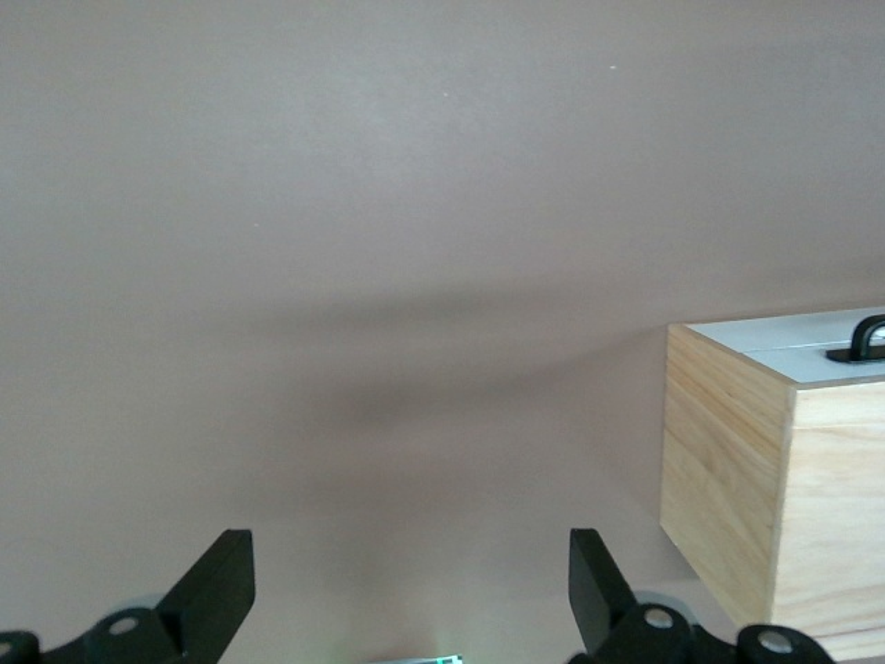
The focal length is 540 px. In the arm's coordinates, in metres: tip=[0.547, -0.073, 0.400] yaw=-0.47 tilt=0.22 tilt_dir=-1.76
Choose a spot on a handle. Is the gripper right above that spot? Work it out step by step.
Handle: at (862, 352)
Going straight down, the gripper lands at: (411, 284)
Gap right in the image ≈ 0.366 m
Gap up in the image ≈ -0.038 m
Image right, in the arm's axes = (cos(yaw), sin(yaw)) = (cos(-0.47), sin(-0.47)) = (0.892, -0.453)
Image up, in the arm's axes = (-sin(yaw), cos(yaw)) = (0.453, 0.892)
Move = gap right × image right + gap up × image up = 0.366 × (0.892, -0.453) + (-0.038) × (0.453, 0.892) = (0.309, -0.200) m
Target = tip + move = (0.547, -0.073) + (0.309, -0.200) = (0.856, -0.273) m
Distance to move = √(0.309² + (-0.200)²) = 0.368 m
Lined up (within 0.02 m)? 0.368 ≥ 0.02, so no
